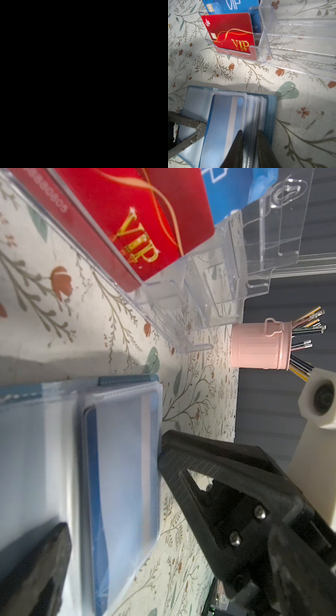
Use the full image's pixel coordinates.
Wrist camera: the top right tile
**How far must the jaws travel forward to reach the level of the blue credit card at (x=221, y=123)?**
0.013 m

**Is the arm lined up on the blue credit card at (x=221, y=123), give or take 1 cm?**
No

